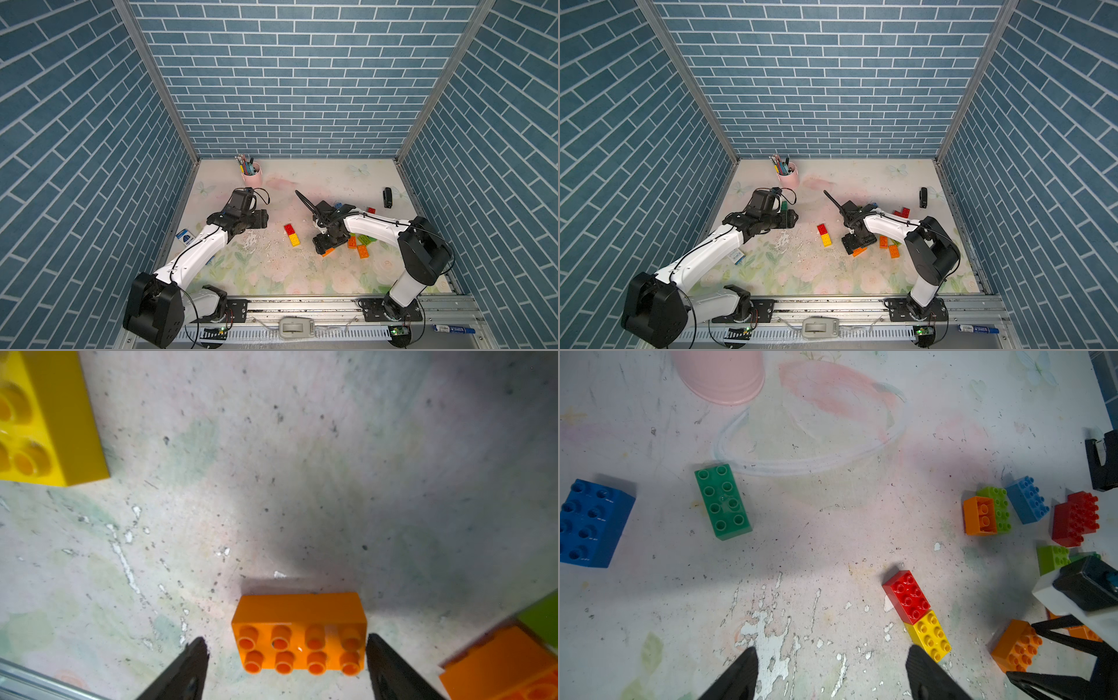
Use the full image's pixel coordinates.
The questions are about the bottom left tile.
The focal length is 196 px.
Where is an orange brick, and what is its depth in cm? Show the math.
Pixel: (300, 633)
Edges: (234, 637), (366, 633)
Span in the image = √((366 - 234)² + (637 - 633)²) = 132 px
Physical span ≈ 6.2 cm
Distance from the camera = focal length × physical span / span in the image = 196 × 6.2 / 132 = 9.2 cm
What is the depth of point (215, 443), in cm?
8.2
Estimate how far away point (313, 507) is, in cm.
8.8
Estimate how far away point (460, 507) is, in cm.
8.2
